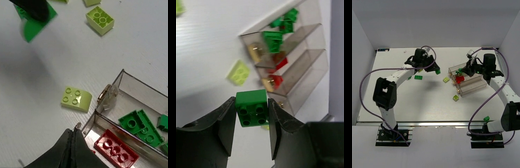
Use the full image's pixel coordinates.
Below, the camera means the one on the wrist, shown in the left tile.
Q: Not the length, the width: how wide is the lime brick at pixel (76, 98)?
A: Something like 4.9 cm.
